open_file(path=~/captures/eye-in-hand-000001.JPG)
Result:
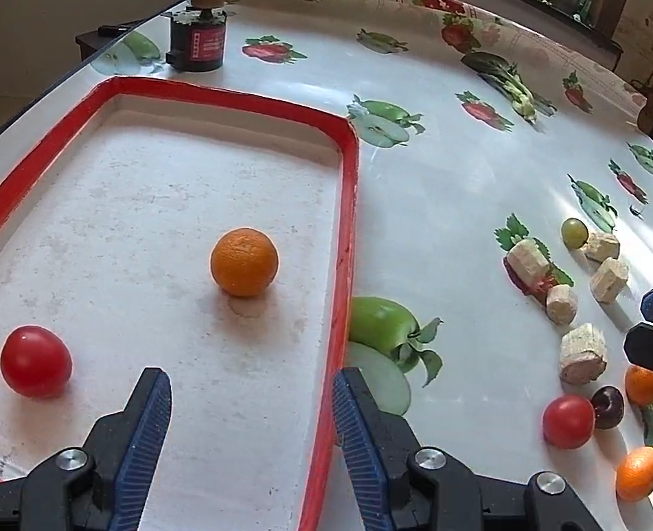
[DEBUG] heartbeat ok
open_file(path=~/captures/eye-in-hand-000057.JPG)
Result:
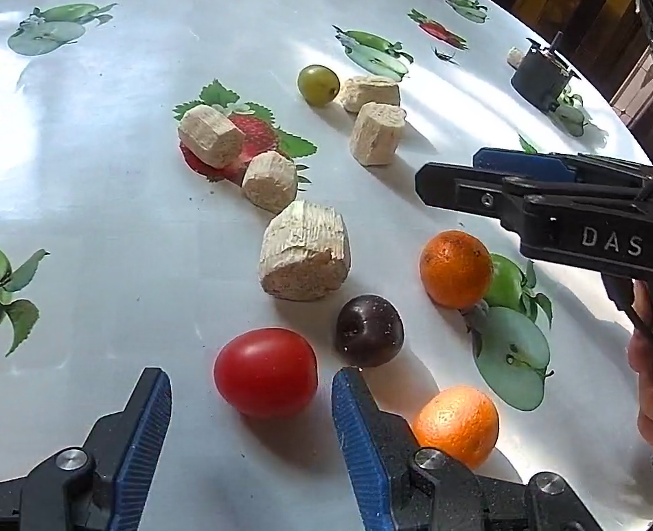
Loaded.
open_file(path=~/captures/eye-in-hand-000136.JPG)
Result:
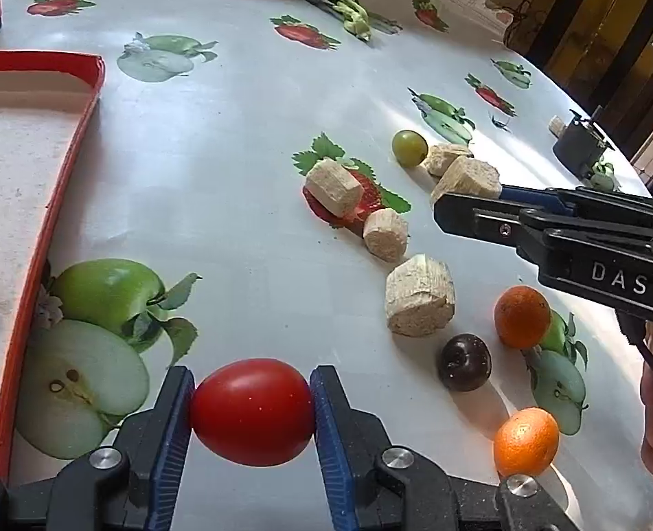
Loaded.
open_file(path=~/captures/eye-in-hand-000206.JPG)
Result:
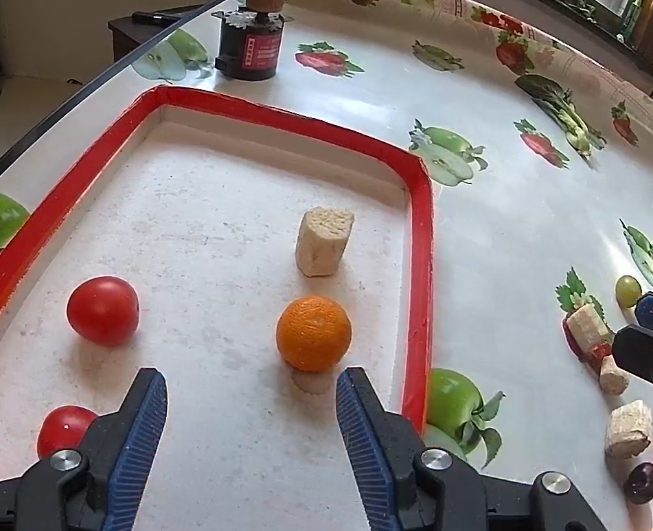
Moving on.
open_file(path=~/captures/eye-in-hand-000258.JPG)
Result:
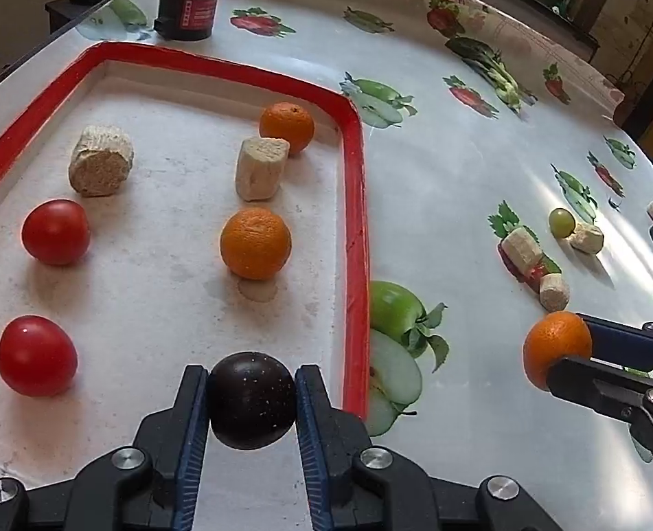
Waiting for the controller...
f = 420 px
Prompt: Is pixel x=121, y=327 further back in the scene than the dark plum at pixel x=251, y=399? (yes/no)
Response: Yes.

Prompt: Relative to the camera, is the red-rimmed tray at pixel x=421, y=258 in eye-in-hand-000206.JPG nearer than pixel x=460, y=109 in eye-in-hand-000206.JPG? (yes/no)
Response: Yes.

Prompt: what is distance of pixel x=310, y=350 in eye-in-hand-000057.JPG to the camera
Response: 14.0 centimetres.

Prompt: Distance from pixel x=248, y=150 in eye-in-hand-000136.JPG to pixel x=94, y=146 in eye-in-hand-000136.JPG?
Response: 9.5 centimetres.

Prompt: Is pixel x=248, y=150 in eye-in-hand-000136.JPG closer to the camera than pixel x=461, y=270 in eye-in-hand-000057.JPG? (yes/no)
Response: No.

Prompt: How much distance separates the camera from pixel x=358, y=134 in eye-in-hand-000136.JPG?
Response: 31.1 centimetres.

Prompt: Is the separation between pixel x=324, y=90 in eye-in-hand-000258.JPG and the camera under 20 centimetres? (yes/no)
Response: No.

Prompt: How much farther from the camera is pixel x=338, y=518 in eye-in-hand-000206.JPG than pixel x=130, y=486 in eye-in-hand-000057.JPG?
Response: 9.1 centimetres.

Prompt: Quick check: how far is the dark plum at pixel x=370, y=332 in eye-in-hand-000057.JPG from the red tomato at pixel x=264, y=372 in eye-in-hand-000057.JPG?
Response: 4.5 centimetres.

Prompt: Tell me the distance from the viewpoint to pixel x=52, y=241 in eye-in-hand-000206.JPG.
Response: 19.6 centimetres.

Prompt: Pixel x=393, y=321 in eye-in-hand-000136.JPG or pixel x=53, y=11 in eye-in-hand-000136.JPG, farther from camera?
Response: Pixel x=53, y=11 in eye-in-hand-000136.JPG.

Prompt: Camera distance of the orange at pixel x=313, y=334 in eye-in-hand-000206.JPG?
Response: 18.2 centimetres.

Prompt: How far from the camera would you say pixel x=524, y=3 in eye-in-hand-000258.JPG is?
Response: 116.1 centimetres.

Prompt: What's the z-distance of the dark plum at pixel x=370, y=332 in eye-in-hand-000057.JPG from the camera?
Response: 15.4 centimetres.

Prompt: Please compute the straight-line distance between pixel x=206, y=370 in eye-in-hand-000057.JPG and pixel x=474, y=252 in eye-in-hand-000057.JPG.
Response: 12.6 centimetres.

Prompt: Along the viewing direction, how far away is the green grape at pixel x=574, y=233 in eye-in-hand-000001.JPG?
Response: 33.0 centimetres.

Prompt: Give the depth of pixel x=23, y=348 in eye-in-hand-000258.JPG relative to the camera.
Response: 12.2 centimetres.

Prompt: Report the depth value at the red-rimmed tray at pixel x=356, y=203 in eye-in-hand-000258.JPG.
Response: 24.4 centimetres.

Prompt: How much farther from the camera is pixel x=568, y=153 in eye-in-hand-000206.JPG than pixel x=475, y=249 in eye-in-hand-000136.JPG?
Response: 18.5 centimetres.

